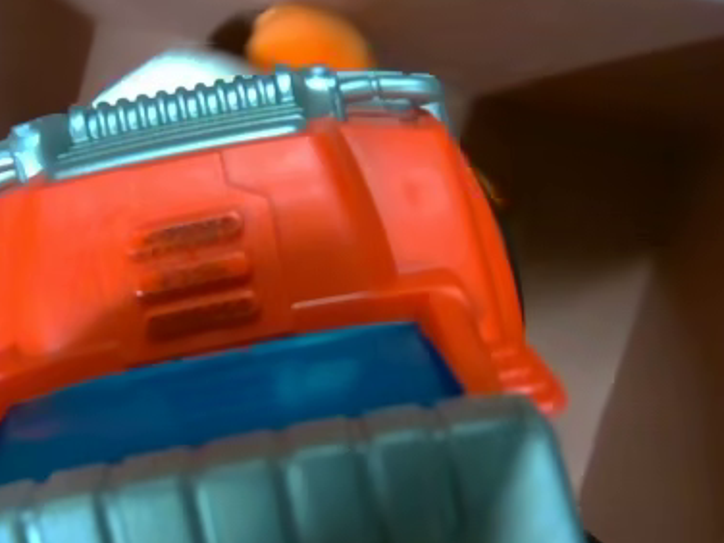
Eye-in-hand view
**How far is the spot at pixel x=455, y=108 from the spot at pixel x=607, y=316?
[a] 37 millimetres
[b] 73 millimetres**
b

**The spot at pixel x=665, y=145 and the spot at pixel x=578, y=166: distance?
[a] 42 millimetres
[b] 23 millimetres**
b

**depth of the spot at pixel x=665, y=145
[a] 343 millimetres
[b] 179 millimetres**
b

